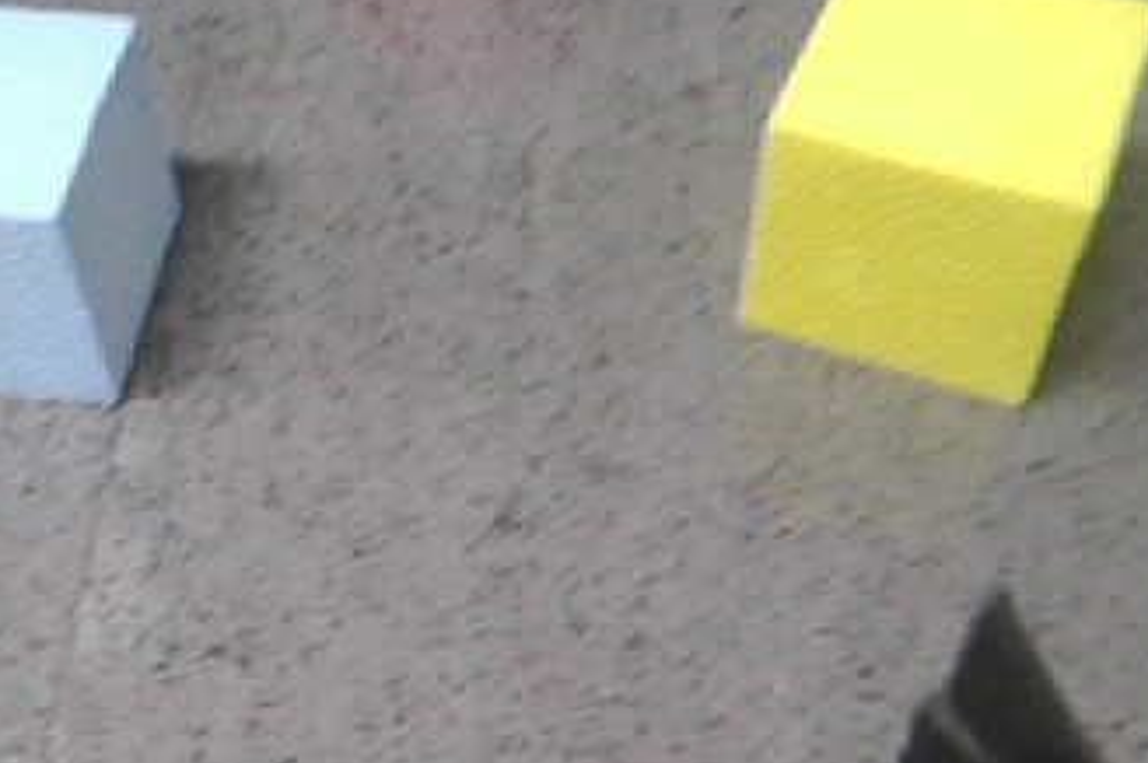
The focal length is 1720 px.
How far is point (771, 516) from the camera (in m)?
0.34
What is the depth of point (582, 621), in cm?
32.9
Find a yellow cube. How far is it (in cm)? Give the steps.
Position in the image: (957, 103)
Edge pixels: (779, 107), (1097, 206)
Size in pixels = sqrt((1097 - 779)**2 + (206 - 107)**2) = 333 px
True size ~ 5.8 cm
Depth = focal length * true size / size in pixels = 1720 * 5.8 / 333 = 30.0 cm
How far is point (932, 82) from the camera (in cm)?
32.6
